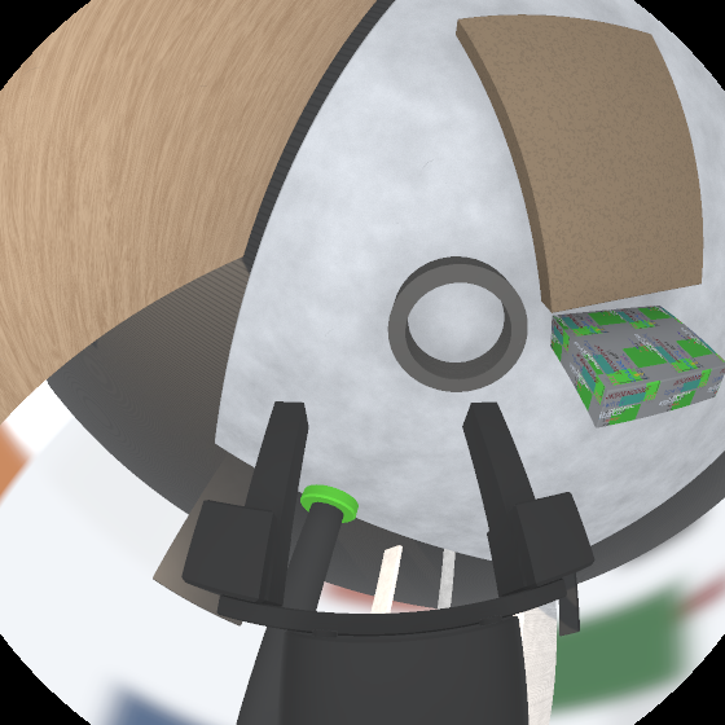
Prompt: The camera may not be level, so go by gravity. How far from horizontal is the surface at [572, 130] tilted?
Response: 0 degrees

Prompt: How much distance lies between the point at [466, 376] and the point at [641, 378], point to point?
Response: 12.9 cm

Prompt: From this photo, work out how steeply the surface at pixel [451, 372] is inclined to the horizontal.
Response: 89 degrees

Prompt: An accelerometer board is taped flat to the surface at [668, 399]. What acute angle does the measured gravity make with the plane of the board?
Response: 90 degrees

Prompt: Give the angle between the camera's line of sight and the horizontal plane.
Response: 54 degrees

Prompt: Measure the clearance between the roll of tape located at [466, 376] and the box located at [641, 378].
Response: 2.8 cm

